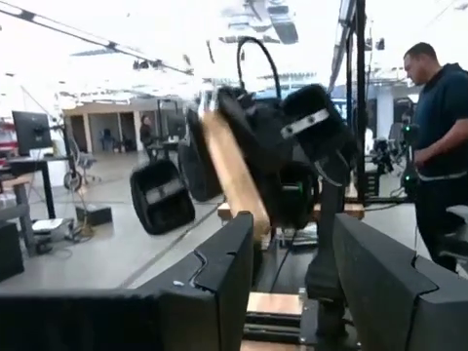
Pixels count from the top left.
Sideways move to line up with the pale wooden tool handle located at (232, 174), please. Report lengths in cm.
3 cm left

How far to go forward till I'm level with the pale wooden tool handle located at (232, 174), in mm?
68 mm

